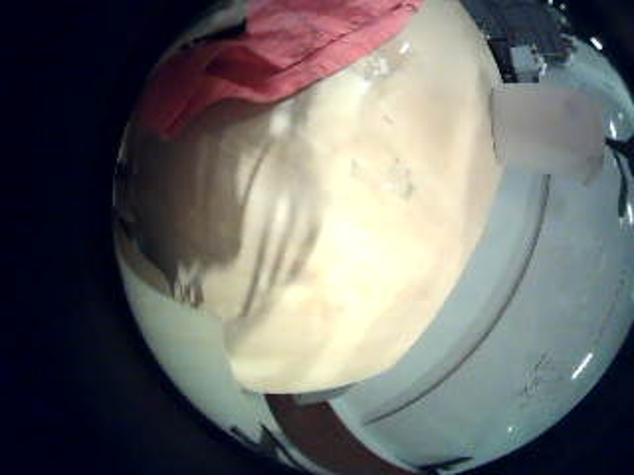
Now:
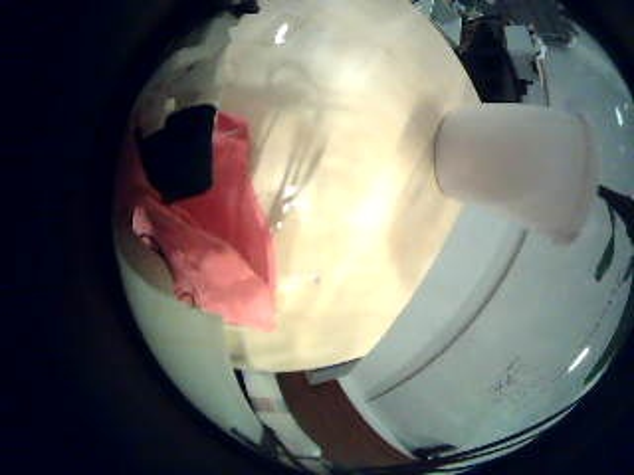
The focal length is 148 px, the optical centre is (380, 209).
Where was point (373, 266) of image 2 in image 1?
[452, 214]
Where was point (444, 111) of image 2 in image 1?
[492, 93]
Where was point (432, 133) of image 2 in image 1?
[487, 103]
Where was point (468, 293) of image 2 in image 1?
[484, 301]
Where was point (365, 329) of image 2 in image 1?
[407, 330]
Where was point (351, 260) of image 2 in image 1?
[443, 190]
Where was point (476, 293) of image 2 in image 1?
[493, 300]
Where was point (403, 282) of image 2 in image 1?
[459, 257]
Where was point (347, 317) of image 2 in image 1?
[404, 301]
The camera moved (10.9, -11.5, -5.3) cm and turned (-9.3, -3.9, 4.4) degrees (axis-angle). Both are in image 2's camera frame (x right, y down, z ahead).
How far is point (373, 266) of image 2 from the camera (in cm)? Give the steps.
In image 1: (452, 214)
Lens distortion: small
With the camera's turn undone = (452, 214) rotated by (9.3, 3.9, -4.4) degrees = (465, 183)
Shift in x = 465 - 373 = 92 px
Pixels from centre = 465 - 380 = 85 px
Depth = (focal length · move right - pixels from centre · move ahead) / shift = (148 · 10.9 - 85 · (-5.3)) / 92 = (1613.2 - (-450.5)) / 92 = 2063.7 / 92 = 22.4 cm
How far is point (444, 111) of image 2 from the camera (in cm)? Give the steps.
In image 1: (492, 93)
Lens distortion: too large to triangulate
Depth ≈ 19.0 cm
